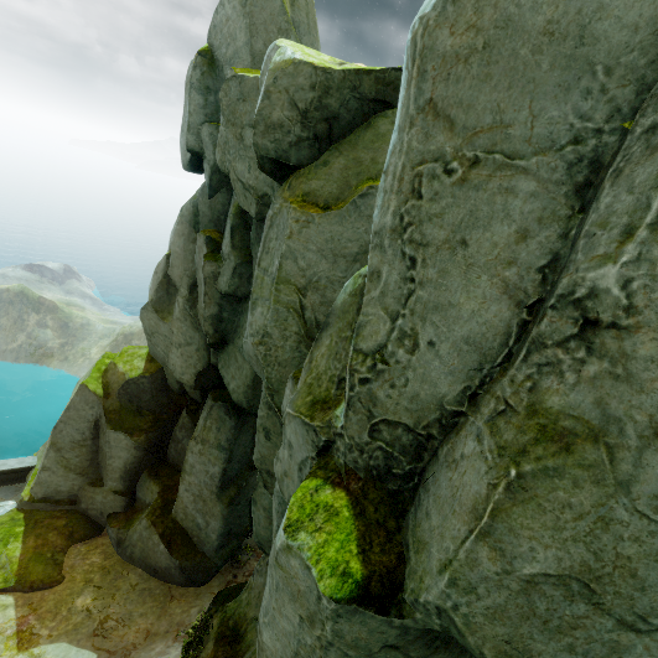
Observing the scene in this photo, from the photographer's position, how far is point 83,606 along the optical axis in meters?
13.1

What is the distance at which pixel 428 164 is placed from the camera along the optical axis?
8.35 ft

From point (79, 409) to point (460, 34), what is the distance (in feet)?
58.1

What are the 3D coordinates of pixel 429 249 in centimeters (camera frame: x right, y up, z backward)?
(67, 52, -260)

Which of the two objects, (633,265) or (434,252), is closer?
(633,265)

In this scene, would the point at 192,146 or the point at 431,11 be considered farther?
the point at 192,146

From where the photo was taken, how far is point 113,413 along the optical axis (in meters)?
16.0

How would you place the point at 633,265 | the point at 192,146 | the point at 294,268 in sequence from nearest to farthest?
the point at 633,265
the point at 294,268
the point at 192,146

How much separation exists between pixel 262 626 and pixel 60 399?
48499mm

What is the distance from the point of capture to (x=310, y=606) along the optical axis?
2.47 m

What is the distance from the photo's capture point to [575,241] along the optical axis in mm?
2112

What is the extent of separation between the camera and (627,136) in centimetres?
195

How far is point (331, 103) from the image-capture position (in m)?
6.05

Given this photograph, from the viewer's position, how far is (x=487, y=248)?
2.42 meters

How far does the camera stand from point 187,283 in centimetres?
1397

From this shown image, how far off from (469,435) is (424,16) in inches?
102

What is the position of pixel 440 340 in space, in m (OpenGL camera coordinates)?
(0.76, -0.08, -2.63)

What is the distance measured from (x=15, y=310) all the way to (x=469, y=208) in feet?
189

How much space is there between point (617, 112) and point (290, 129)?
494cm

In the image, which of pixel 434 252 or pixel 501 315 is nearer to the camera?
pixel 501 315

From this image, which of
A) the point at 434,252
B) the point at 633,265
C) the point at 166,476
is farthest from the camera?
the point at 166,476

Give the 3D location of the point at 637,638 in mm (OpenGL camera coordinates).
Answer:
(1522, -1528, -1818)

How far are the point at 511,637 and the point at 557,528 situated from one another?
2.26ft
